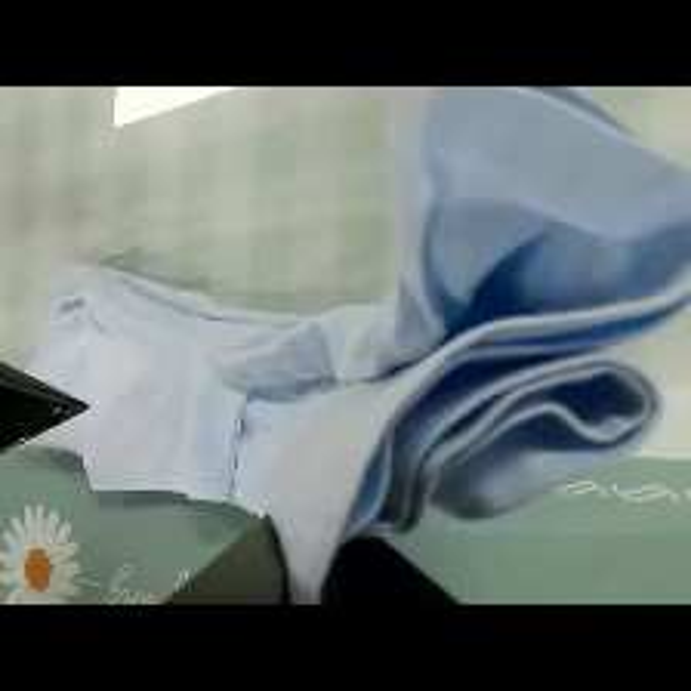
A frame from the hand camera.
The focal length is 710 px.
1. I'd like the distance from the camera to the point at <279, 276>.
51.2 centimetres
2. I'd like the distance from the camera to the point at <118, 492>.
59.1 centimetres
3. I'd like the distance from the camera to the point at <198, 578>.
14.2 centimetres
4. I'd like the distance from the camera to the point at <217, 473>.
50.9 centimetres
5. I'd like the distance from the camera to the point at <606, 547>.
37.5 centimetres
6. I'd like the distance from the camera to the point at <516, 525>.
40.3 centimetres
